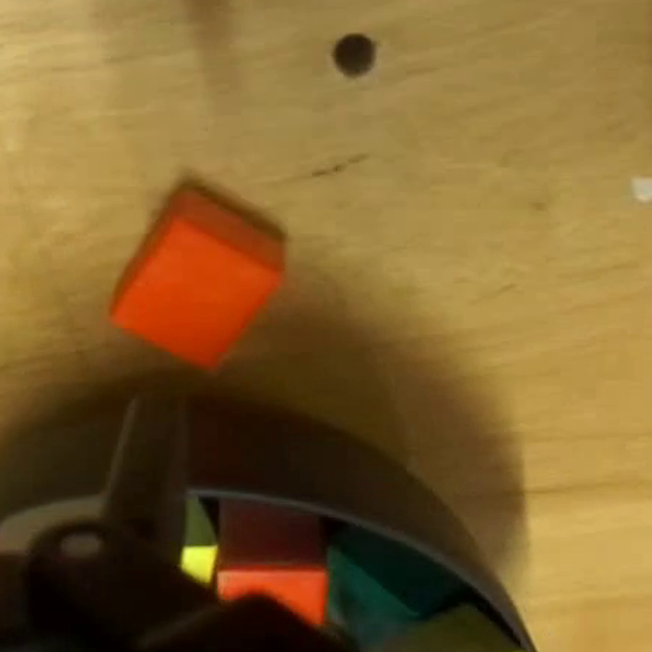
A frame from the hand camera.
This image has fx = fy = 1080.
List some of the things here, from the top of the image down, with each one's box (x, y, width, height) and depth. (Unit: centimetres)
orange cube: [111, 186, 173, 182]; 24.2 cm
green block: [330, 526, 136, 92]; 26.8 cm
green block: [327, 547, 96, 102]; 27.2 cm

